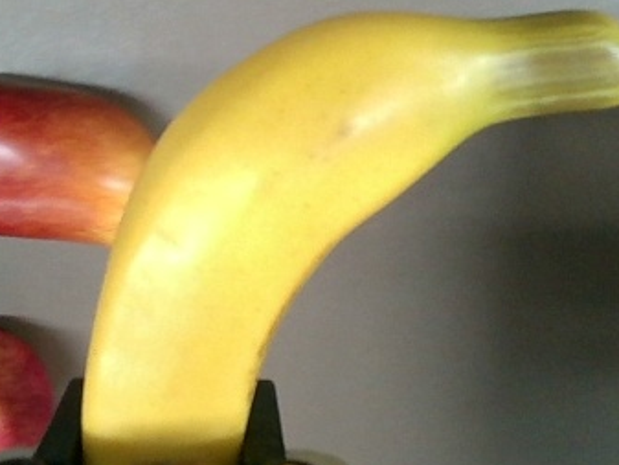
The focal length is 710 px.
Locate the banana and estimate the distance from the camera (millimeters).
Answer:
(245, 261), 120 millimeters

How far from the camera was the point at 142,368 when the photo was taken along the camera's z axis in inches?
4.86

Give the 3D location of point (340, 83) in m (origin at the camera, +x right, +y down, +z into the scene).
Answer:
(0.005, -0.025, 0.119)

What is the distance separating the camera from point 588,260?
12.95 inches

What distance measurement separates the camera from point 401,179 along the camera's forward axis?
0.13 m

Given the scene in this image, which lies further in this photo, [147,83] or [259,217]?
[147,83]

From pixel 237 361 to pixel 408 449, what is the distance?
24.3 cm

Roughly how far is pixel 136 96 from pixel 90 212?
6.4 cm

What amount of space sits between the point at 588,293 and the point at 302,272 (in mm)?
239

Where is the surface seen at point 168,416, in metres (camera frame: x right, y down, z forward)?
(-0.025, 0.032, 0.125)

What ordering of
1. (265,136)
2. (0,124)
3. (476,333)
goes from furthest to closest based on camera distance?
(476,333) > (0,124) > (265,136)

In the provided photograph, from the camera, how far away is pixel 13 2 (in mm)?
295

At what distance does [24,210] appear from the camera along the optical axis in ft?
0.88

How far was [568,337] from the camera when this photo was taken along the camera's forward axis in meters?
0.34

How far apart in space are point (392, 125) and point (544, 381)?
0.25 meters

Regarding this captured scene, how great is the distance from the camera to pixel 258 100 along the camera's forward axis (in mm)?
121

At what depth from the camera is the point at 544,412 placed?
345 mm

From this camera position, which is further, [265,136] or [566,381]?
[566,381]
